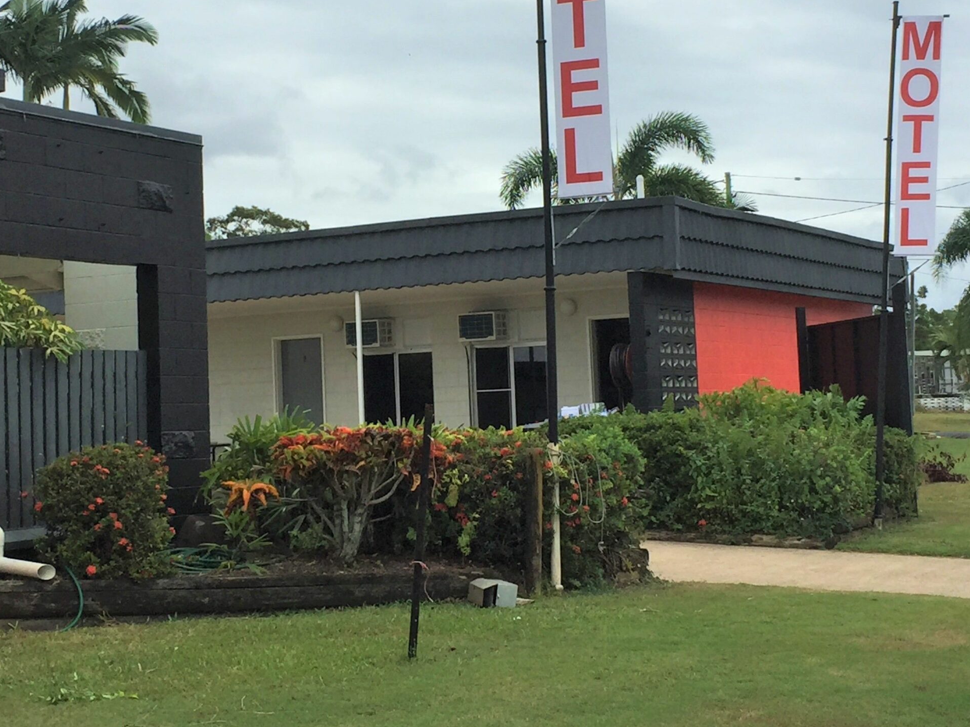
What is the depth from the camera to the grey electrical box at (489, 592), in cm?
962.5
